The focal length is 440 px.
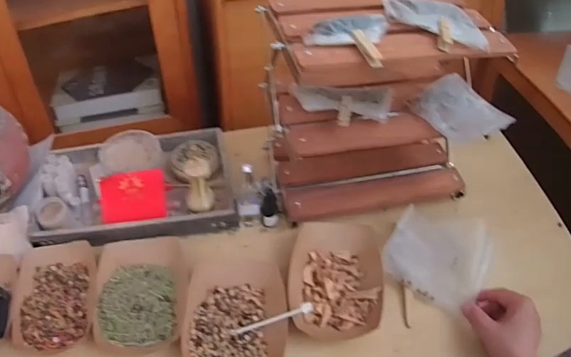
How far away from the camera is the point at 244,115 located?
931 mm

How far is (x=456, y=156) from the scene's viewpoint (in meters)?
0.719

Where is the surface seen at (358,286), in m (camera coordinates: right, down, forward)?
(0.099, 0.139, 0.560)

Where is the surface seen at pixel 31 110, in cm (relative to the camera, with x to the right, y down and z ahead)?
(-53.5, -14.2, 81.2)

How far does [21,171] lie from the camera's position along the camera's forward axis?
0.606 m

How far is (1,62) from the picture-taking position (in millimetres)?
703

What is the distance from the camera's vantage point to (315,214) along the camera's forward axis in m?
0.622

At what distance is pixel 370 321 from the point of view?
20.65 inches

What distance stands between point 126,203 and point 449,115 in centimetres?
46.7

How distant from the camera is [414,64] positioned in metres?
0.652

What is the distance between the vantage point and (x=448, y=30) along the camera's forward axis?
1.552ft

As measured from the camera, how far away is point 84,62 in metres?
0.988

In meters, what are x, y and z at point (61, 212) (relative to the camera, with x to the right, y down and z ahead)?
(-0.325, 0.055, 0.585)

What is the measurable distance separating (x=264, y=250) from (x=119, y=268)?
19.9 cm
